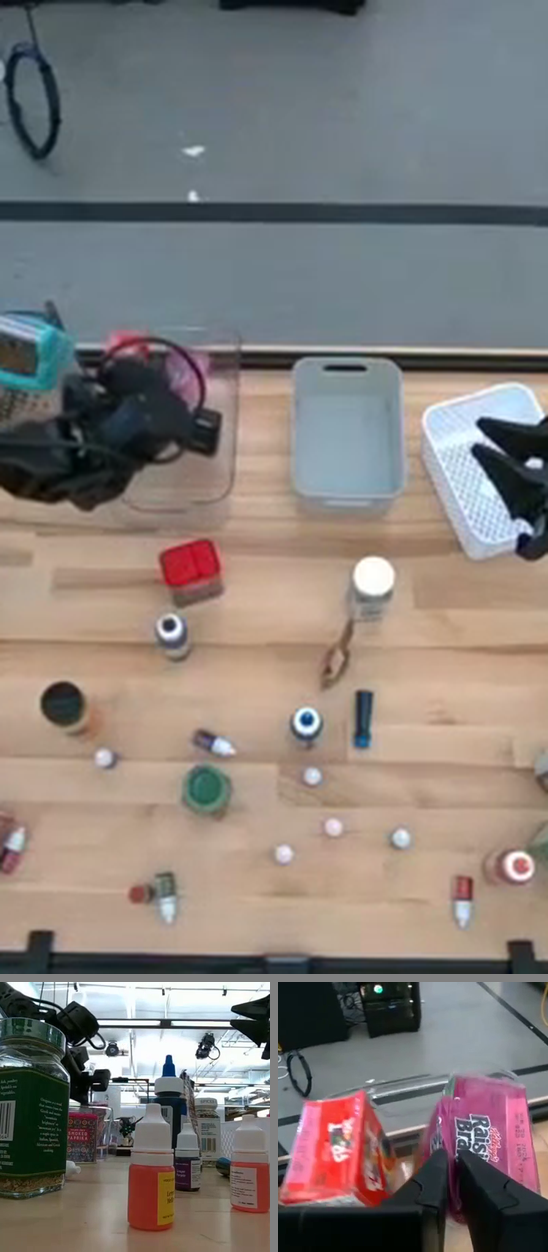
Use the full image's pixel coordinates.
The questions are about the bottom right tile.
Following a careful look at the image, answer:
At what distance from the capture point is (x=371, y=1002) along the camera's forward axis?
2035mm

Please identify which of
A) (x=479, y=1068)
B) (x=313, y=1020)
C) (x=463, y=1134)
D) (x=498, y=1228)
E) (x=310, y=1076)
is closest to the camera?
(x=498, y=1228)

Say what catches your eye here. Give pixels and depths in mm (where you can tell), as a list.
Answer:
- red packet (336, 1154)
- pink cereal packet (491, 1135): 110 mm

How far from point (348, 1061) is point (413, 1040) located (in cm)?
57.5

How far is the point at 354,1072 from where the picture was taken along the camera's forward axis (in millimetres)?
1868

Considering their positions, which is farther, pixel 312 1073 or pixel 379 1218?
pixel 312 1073

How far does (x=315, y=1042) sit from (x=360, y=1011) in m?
0.567

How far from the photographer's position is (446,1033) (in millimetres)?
2170

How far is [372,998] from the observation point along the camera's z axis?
6.611ft

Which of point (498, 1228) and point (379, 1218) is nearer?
point (379, 1218)

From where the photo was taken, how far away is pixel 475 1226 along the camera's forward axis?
0.080 metres

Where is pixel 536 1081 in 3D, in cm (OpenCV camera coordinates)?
(86.3, -24.9, 163.2)

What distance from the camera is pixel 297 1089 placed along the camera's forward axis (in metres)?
1.718

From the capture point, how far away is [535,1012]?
7.618 ft

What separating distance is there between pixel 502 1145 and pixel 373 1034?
88.76 inches

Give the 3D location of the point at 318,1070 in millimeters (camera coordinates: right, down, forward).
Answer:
(-716, -353, 1919)

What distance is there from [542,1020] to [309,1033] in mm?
2080

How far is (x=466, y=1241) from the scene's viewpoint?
20.6cm
